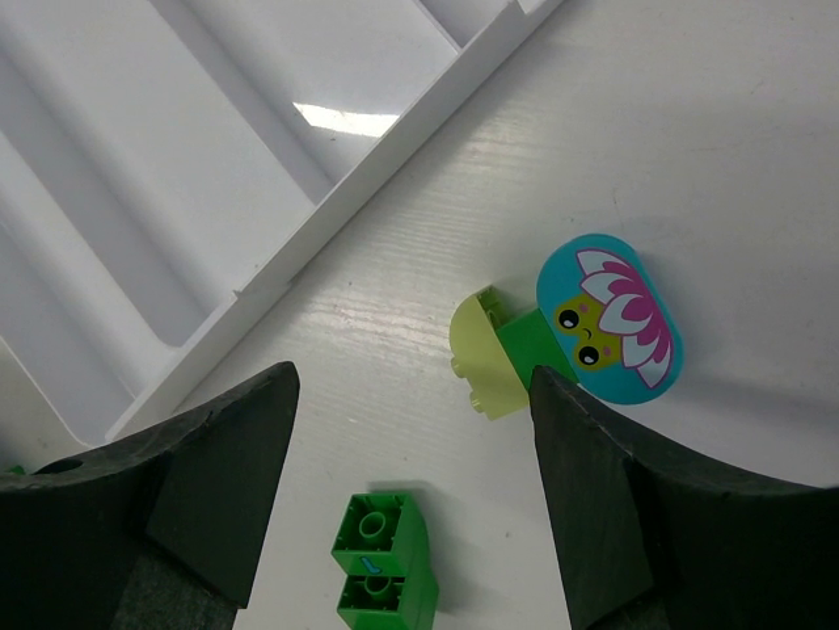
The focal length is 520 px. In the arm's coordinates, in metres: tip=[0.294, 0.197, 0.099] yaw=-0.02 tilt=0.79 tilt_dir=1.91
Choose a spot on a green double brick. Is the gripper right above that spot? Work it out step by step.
Green double brick: at (380, 559)
Going straight down, the gripper lands at: (465, 339)
Gap right in the picture ≈ -0.037 m
Gap up in the picture ≈ -0.100 m
Picture right, in the arm's axes = (cos(yaw), sin(yaw)) = (cos(-0.02), sin(-0.02)) = (1.000, -0.020)
Picture up, in the arm's axes = (-sin(yaw), cos(yaw)) = (0.020, 1.000)
Move = gap right × picture right + gap up × picture up = -0.037 × (1.000, -0.020) + (-0.100) × (0.020, 1.000) = (-0.039, -0.099) m
Goal = tip + move = (0.294, 0.197) + (-0.039, -0.099) = (0.255, 0.098) m
Length of the move = √((-0.039)² + (-0.099)²) = 0.106 m
Lined up (within 0.02 m)? 0.106 ≥ 0.02, so no
